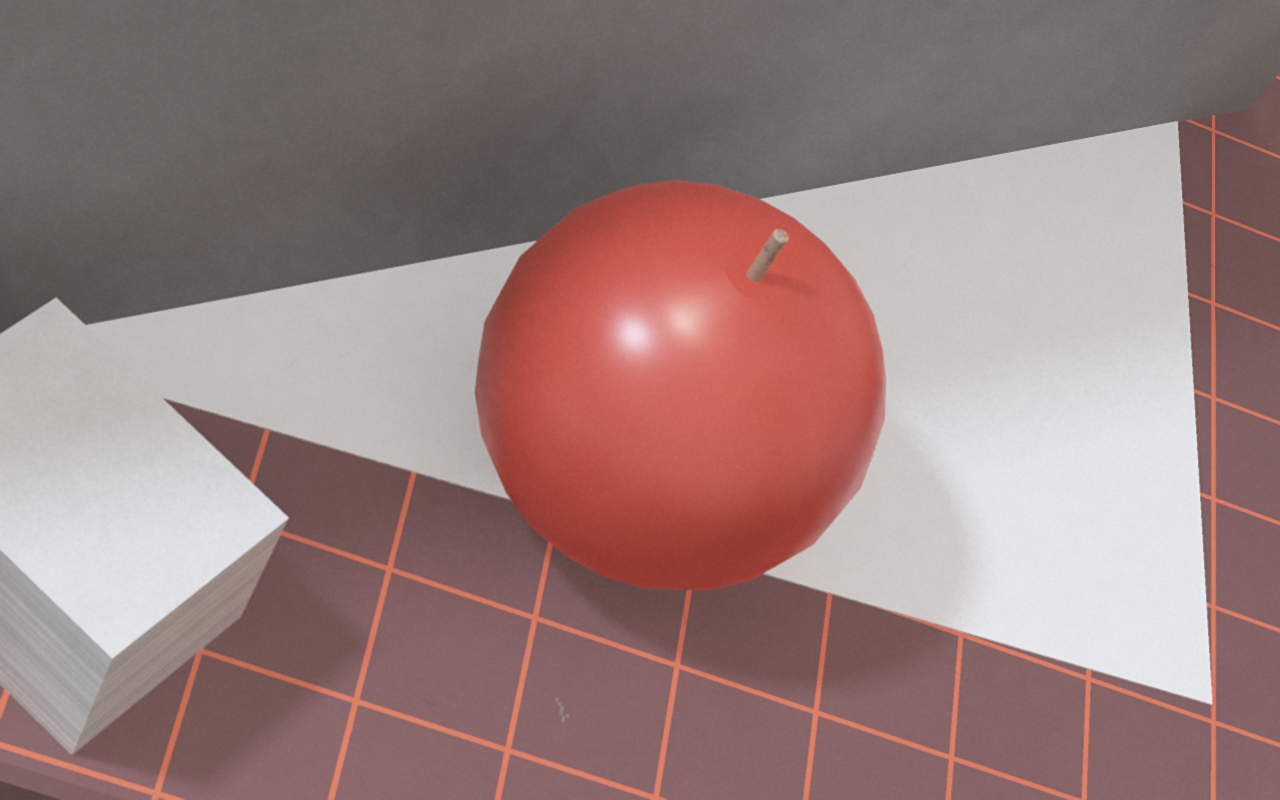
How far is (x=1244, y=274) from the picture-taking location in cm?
52.1

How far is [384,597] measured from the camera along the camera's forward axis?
40.0cm

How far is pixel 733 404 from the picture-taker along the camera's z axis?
374mm

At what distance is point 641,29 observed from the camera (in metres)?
0.408

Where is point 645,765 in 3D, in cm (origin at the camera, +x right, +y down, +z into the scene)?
(0.1, 5.9, 40.0)

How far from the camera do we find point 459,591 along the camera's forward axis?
1.332ft

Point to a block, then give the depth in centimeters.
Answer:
(109, 530), 35.4 centimeters

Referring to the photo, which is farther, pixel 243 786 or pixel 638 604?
pixel 638 604

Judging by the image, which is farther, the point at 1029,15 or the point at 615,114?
the point at 1029,15

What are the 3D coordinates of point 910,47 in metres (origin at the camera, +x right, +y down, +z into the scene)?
(0.050, -0.065, 0.456)

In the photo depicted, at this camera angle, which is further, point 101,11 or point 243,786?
point 243,786

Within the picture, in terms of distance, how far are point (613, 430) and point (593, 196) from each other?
0.085 m

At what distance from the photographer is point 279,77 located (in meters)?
0.373

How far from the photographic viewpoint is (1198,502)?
0.478 m

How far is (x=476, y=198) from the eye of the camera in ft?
1.414

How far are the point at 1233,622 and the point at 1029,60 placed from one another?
4.51 inches

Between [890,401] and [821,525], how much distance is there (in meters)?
0.074

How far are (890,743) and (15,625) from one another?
149mm
